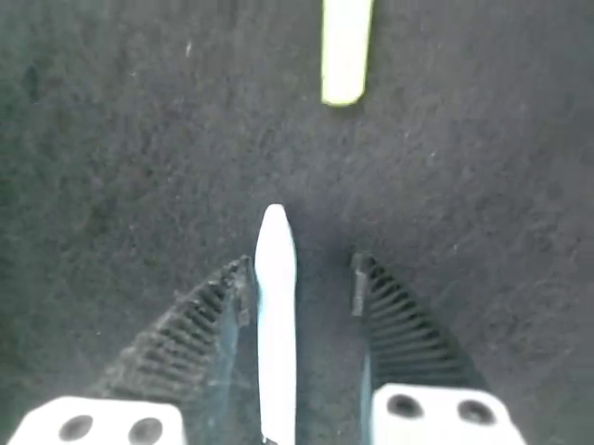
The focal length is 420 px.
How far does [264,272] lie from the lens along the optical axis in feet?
0.380

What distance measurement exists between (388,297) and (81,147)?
0.091m

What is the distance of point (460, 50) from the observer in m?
0.109

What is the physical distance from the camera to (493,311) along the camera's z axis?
0.434 ft

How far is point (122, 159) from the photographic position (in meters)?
0.116

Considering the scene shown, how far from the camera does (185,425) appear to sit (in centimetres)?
7.6

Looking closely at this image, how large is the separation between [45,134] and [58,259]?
36 millimetres

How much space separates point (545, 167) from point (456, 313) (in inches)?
1.99

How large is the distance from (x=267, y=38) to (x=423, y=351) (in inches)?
3.30

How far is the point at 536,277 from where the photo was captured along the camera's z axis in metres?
0.129

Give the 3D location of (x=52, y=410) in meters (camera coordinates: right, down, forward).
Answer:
(-0.043, 0.034, 0.075)

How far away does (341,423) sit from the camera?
14.5 centimetres

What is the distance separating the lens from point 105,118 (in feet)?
0.370

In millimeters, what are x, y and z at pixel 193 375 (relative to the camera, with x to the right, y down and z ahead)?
(-20, 32, 87)

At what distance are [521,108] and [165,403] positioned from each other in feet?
0.369

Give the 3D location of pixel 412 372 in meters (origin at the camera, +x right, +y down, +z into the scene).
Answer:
(0.025, 0.031, 0.086)

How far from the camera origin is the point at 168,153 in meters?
0.116

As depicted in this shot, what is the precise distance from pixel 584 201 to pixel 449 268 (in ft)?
0.139
